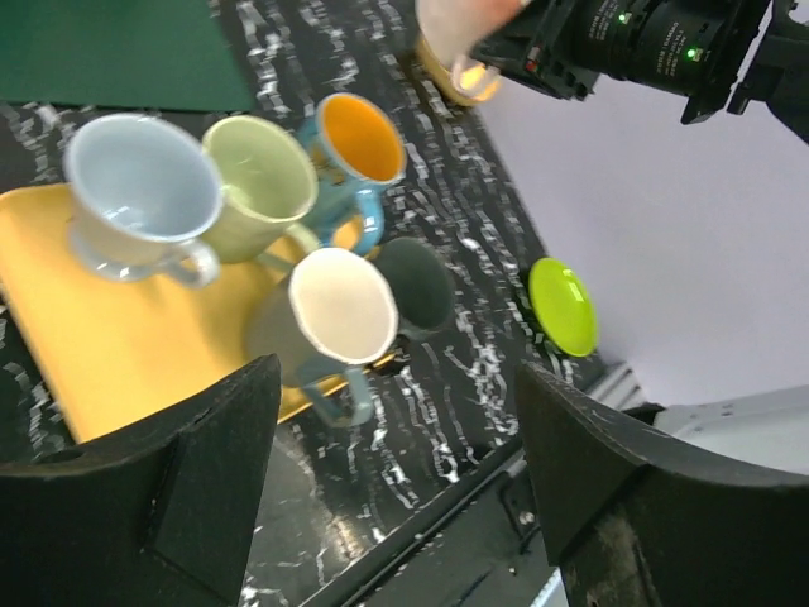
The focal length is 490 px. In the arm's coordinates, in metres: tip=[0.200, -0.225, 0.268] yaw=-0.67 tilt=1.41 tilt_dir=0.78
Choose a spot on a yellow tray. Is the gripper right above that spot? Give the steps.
Yellow tray: pixel (121, 350)
Spot straight below the gripper: (161, 480)
Gap right in the picture ≈ -0.046 m
Gap up in the picture ≈ 0.080 m
Picture right, in the arm's axes = (cos(yaw), sin(yaw)) = (cos(-0.67), sin(-0.67)) = (0.784, -0.621)
Picture up, in the arm's axes = (-sin(yaw), cos(yaw)) = (0.621, 0.784)
Move = gap right * picture right + gap up * picture up = -0.046 * (0.784, -0.621) + 0.080 * (0.621, 0.784) = (0.014, 0.091) m
Target = tip + move = (0.200, -0.225) + (0.014, 0.091) = (0.214, -0.134) m
Length of the move = sqrt(0.014^2 + 0.091^2) = 0.092 m
Lined up (within 0.02 m)? 0.092 >= 0.02, so no
